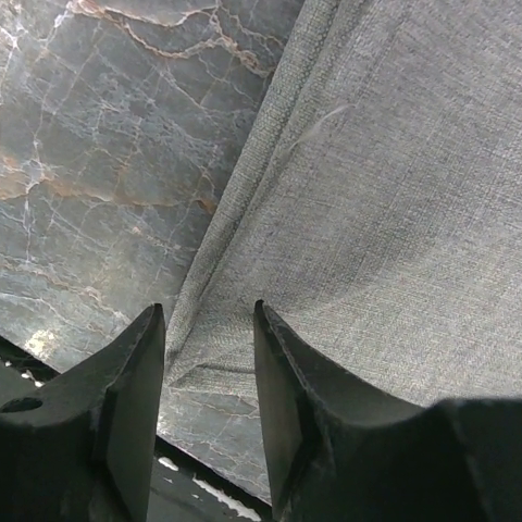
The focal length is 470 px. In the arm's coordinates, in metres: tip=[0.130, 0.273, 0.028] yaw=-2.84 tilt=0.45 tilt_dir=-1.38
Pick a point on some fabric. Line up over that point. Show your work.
Fabric: pixel (451, 238)
Going straight down, the gripper lands at: (207, 289)
Gap right in the image ≈ 0.085 m
Gap up in the image ≈ 0.017 m
Image right, in the arm's axes = (cos(yaw), sin(yaw)) = (cos(-2.84), sin(-2.84)) = (-0.955, -0.297)
Image up, in the arm's axes = (-sin(yaw), cos(yaw)) = (0.297, -0.955)
Move = gap right × image right + gap up × image up = 0.085 × (-0.955, -0.297) + 0.017 × (0.297, -0.955) = (-0.076, -0.041) m
Goal = tip + move = (0.130, 0.273) + (-0.076, -0.041) = (0.054, 0.232) m
Length of the move = √((-0.076)² + (-0.041)²) = 0.086 m
Already lined up (within 0.02 m)? 0.086 ≥ 0.02, so no
